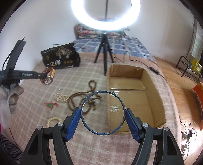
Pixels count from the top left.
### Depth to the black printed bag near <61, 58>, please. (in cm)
Roughly 37.4 centimetres

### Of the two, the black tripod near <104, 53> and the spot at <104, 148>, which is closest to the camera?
The spot at <104, 148>

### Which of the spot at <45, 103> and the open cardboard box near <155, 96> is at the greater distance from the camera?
The spot at <45, 103>

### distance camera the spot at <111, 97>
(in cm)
Roughly 28.0 centimetres

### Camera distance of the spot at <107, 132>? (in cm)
Roughly 20.4 centimetres

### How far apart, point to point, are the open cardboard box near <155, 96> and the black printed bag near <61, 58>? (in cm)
Roughly 48.6 centimetres

